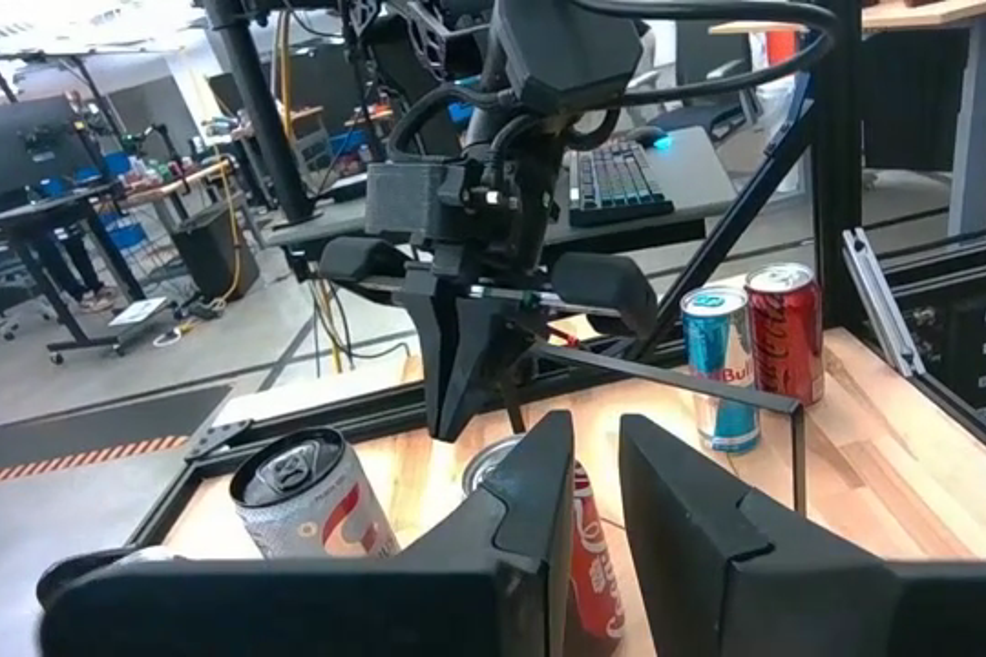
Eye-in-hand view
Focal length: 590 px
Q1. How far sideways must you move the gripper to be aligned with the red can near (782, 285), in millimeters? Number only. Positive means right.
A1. +184

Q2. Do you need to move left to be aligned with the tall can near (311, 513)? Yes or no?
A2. Yes

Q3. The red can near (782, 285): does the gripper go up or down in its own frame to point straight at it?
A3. down

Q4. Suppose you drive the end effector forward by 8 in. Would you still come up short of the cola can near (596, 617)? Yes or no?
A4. No

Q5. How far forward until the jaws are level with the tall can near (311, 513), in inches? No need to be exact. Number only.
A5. 5

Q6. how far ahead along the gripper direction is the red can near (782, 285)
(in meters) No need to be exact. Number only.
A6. 0.37

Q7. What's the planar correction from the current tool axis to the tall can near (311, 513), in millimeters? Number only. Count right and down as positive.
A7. -111, +106

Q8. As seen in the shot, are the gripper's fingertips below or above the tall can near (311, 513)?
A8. Above

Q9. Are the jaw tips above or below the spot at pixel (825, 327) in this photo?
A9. Below

